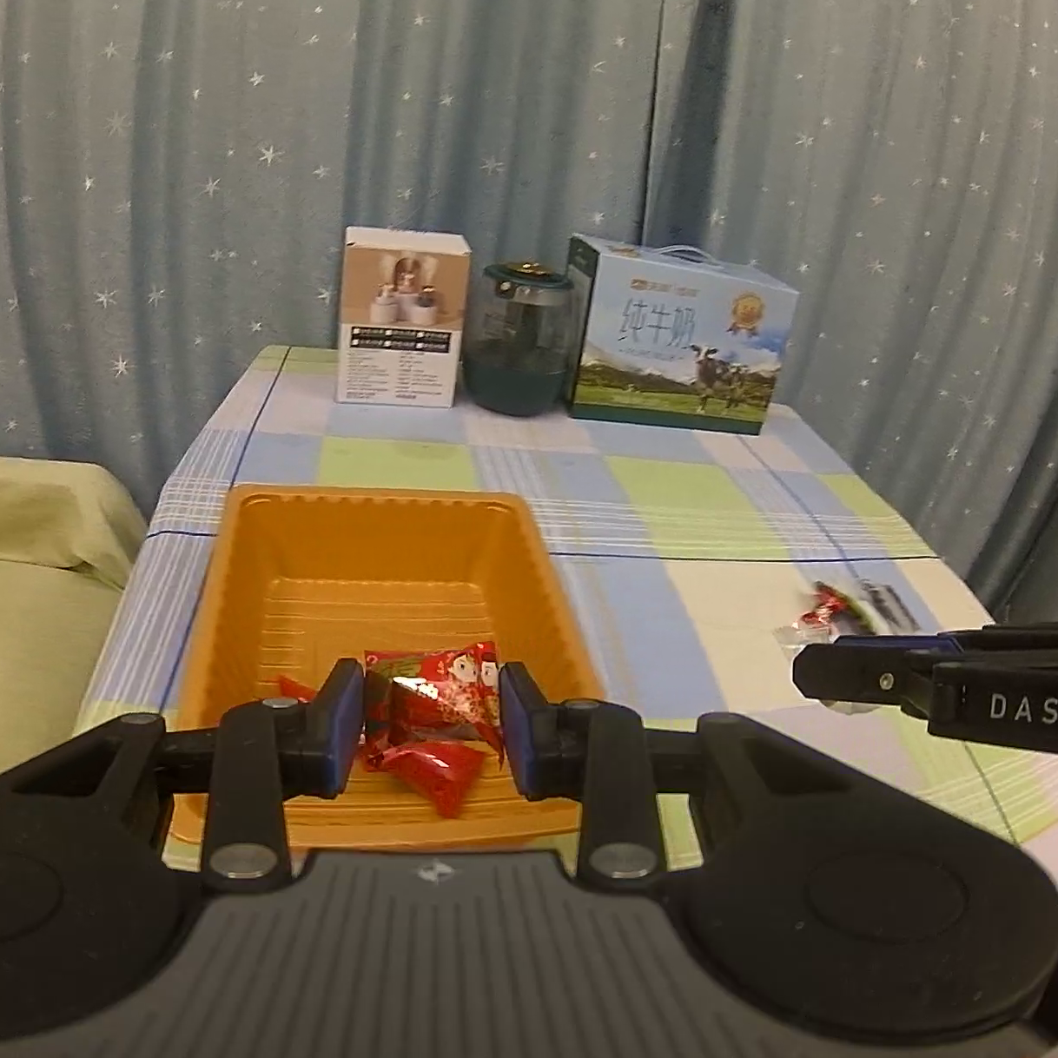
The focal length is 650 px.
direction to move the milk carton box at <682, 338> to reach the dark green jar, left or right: left
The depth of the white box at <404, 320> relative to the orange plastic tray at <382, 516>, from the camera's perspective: farther.
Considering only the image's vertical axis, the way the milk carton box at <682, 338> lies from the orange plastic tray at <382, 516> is up.
